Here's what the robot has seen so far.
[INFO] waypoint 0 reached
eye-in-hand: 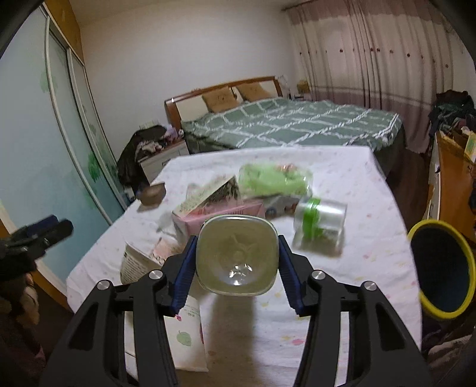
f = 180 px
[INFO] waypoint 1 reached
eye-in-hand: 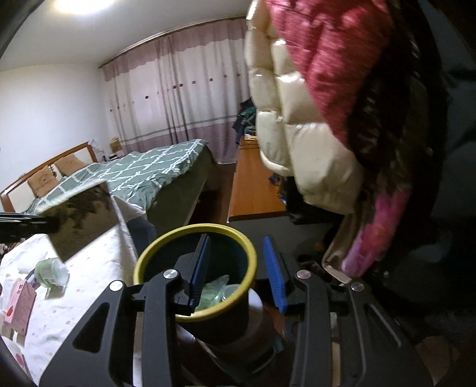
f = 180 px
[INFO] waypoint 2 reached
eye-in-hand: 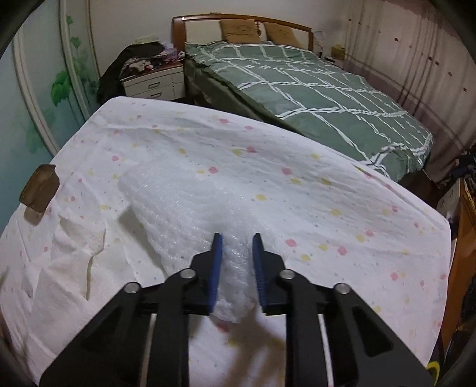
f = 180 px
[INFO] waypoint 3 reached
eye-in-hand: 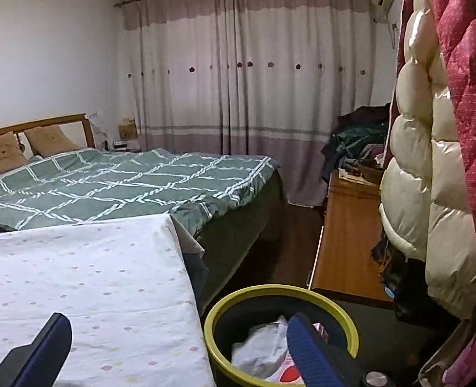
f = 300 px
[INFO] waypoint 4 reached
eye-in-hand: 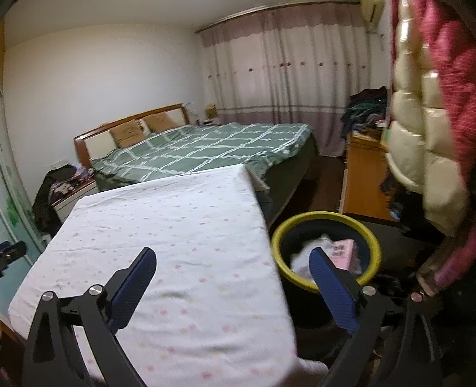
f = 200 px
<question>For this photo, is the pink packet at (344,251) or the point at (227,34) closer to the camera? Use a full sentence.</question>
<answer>Between the pink packet at (344,251) and the point at (227,34), the one closer to the camera is the pink packet at (344,251).</answer>
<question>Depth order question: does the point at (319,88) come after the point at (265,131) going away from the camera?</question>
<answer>yep</answer>
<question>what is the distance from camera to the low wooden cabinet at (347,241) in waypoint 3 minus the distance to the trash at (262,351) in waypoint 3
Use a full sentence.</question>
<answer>Seen from the camera, the low wooden cabinet at (347,241) in waypoint 3 lies further off than the trash at (262,351) in waypoint 3 by about 0.58 metres.</answer>
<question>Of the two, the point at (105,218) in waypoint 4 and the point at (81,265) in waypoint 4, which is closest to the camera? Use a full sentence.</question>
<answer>Depth-wise, of the point at (105,218) in waypoint 4 and the point at (81,265) in waypoint 4, the nearer is the point at (81,265) in waypoint 4.</answer>
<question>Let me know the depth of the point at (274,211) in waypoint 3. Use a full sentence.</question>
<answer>The distance between the lens and the point at (274,211) in waypoint 3 is 2.25 metres.</answer>
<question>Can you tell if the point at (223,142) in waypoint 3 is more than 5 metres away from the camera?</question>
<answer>nope</answer>
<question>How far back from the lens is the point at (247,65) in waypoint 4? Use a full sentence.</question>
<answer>The point at (247,65) in waypoint 4 has a depth from the camera of 2.80 metres.</answer>
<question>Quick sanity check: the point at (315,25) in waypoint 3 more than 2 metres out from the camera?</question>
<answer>yep</answer>
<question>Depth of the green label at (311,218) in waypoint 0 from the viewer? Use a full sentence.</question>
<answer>The scene depth at the green label at (311,218) in waypoint 0 is 0.23 metres.</answer>
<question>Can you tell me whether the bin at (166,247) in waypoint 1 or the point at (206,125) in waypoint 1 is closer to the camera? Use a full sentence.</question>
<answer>Between the bin at (166,247) in waypoint 1 and the point at (206,125) in waypoint 1, the one more in the foreground is the bin at (166,247) in waypoint 1.</answer>
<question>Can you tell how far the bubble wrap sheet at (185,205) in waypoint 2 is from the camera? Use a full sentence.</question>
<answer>The picture puts the bubble wrap sheet at (185,205) in waypoint 2 at a depth of 0.14 metres.</answer>
